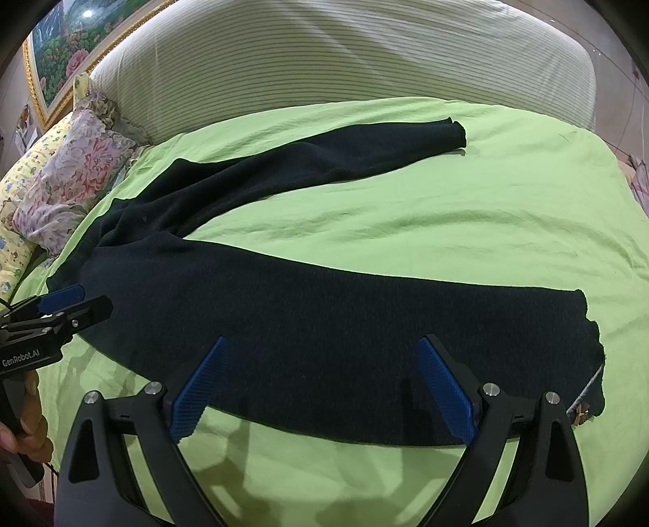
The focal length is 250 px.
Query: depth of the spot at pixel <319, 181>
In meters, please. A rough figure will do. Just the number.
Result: 0.33
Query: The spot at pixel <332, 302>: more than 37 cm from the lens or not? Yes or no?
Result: No.
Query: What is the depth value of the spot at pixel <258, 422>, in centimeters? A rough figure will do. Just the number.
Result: 15
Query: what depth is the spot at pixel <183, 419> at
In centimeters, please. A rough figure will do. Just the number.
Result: 7
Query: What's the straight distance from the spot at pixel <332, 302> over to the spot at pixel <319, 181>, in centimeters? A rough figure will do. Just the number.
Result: 19
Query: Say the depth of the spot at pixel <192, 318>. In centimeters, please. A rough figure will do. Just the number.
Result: 21
